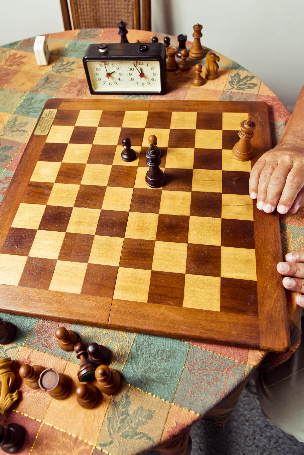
Distance of the fallen chess piece near <55, 383> from the lens?
1) 58.6 cm 2) 173.3 cm 3) 34.1 cm 4) 100.8 cm

1

distance from camera to the chess clock?
1) 48.2 cm 2) 91.4 cm

2

Is the point at <25, 281> or is the point at <7, 64> the farther one from the camera?
1) the point at <25, 281> 2) the point at <7, 64>

2

